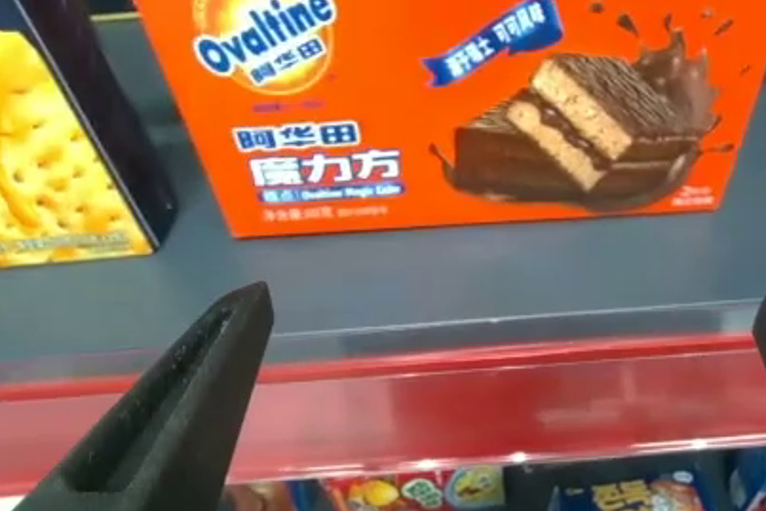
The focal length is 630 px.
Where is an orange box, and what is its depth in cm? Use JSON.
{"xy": [390, 111], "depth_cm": 18.4}
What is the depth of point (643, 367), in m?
0.184
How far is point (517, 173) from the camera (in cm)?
20.4
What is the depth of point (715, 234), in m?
0.212
